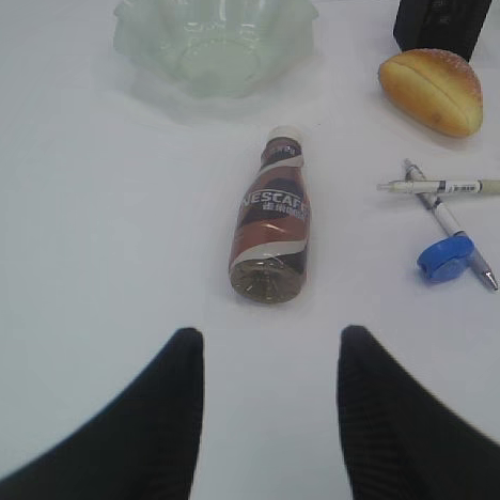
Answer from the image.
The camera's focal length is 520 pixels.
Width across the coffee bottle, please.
I'd say 5.6 cm.

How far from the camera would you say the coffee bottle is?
It's about 38.6 cm away.

